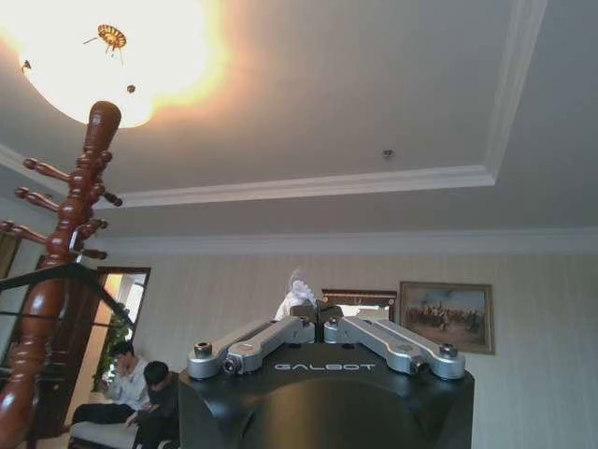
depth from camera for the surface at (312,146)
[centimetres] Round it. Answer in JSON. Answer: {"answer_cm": 269}
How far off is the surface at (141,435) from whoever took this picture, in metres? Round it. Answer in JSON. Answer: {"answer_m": 2.99}
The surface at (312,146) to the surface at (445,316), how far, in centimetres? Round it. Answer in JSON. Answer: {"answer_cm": 200}
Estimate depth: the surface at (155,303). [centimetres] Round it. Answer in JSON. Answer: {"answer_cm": 451}
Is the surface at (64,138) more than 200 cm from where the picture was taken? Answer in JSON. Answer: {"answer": true}
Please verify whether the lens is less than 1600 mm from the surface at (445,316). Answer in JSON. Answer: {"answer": false}
